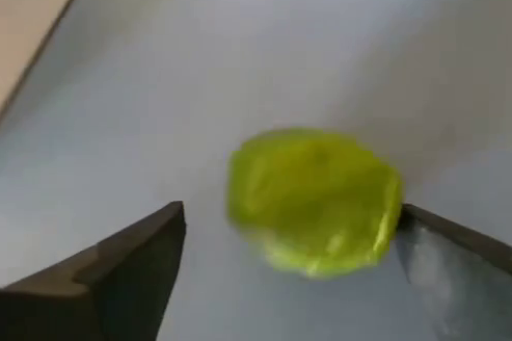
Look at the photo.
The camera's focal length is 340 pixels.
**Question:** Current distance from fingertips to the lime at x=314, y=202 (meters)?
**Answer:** 0.025 m

